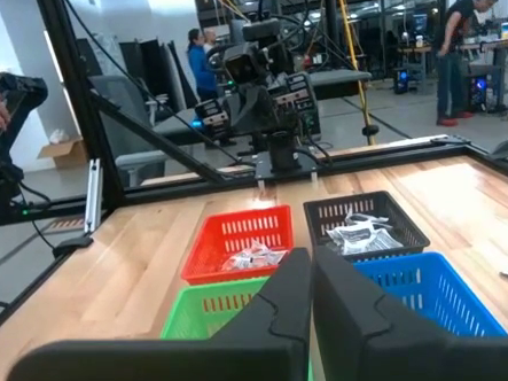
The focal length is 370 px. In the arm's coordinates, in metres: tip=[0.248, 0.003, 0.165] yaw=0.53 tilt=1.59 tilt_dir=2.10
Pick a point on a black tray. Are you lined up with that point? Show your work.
Black tray: at (327, 211)
Spot straight below the gripper: below the picture
Gap right in the picture: about 0.036 m
Gap up in the picture: about 0.356 m
Picture right, in the arm's axes = (cos(yaw), sin(yaw)) = (cos(0.53), sin(0.53)) = (0.863, 0.506)
Picture up, in the arm's axes = (-sin(yaw), cos(yaw)) = (-0.506, 0.863)
Move = gap right * picture right + gap up * picture up = 0.036 * (0.863, 0.506) + 0.356 * (-0.506, 0.863) = (-0.149, 0.325) m
Target = tip + move = (0.248, 0.003) + (-0.149, 0.325) = (0.099, 0.328) m
Length of the move = sqrt((-0.149)^2 + 0.325^2) = 0.358 m
Lined up (within 0.02 m)? 0.358 >= 0.02, so no
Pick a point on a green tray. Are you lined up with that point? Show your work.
Green tray: at (209, 303)
Spot straight below the gripper: below the picture
Gap right in the picture: about -0.094 m
Gap up in the picture: about 0.190 m
Picture right, in the arm's axes = (cos(yaw), sin(yaw)) = (cos(0.53), sin(0.53)) = (0.863, 0.506)
Picture up, in the arm's axes = (-sin(yaw), cos(yaw)) = (-0.506, 0.863)
Move = gap right * picture right + gap up * picture up = -0.094 * (0.863, 0.506) + 0.190 * (-0.506, 0.863) = (-0.177, 0.116) m
Target = tip + move = (0.248, 0.003) + (-0.177, 0.116) = (0.071, 0.119) m
Length of the move = sqrt((-0.177)^2 + 0.116^2) = 0.212 m
Lined up (within 0.02 m)? 0.212 >= 0.02, so no
